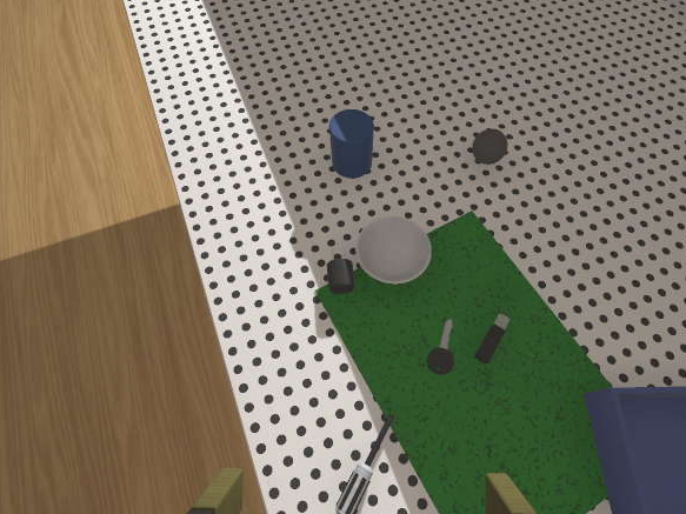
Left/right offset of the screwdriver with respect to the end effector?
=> From here, 0.005 metres to the left.
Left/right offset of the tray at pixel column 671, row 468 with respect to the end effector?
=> From here, 0.286 metres to the right.
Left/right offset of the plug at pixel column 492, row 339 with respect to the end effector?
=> From here, 0.131 metres to the right.
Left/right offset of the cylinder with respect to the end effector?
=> From here, 0.016 metres to the left.
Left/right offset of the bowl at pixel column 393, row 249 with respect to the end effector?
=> From here, 0.032 metres to the right.
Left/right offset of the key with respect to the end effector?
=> From here, 0.079 metres to the right.
